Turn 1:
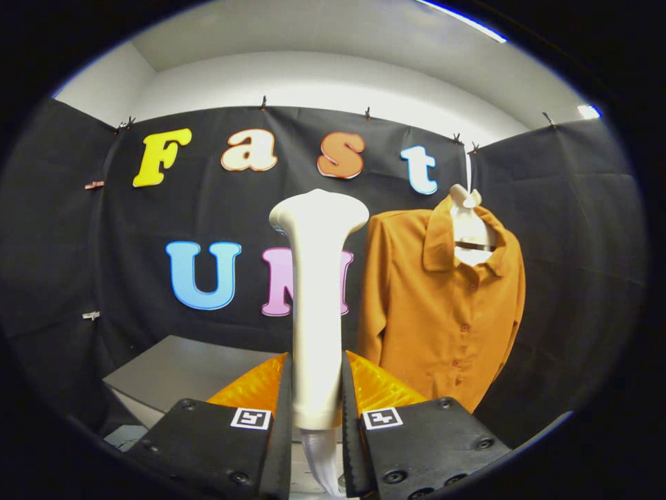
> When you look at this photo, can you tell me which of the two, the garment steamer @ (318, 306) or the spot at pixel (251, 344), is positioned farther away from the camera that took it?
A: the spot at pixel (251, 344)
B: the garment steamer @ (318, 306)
A
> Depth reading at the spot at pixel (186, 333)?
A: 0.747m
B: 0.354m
A
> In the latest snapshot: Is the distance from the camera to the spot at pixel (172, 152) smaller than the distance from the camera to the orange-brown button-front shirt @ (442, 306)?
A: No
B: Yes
A
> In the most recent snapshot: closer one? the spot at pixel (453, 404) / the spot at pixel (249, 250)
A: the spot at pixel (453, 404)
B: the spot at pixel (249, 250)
A
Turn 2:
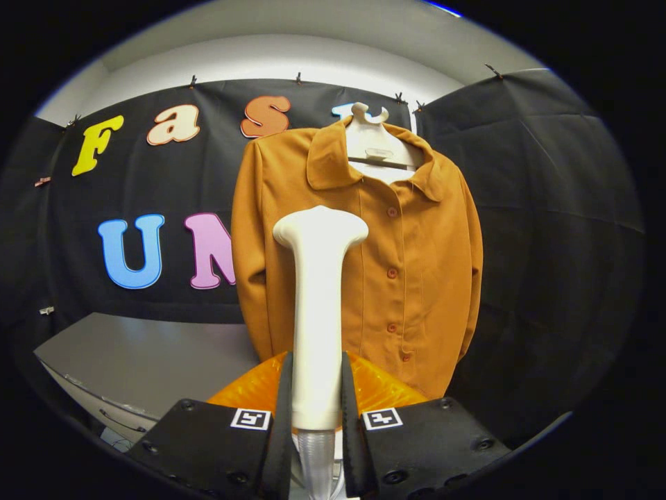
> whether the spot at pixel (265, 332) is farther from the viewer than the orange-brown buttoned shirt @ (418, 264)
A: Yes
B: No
B
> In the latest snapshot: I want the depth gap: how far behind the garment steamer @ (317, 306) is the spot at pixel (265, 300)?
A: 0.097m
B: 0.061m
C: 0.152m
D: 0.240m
C
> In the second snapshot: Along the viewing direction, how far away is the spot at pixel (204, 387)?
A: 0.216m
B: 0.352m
A
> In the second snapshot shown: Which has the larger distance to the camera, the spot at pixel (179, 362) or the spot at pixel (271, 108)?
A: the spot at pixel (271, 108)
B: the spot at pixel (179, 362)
A
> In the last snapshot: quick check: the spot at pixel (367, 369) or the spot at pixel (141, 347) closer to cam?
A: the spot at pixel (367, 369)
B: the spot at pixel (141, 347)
A
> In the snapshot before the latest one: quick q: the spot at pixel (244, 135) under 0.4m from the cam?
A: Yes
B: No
B
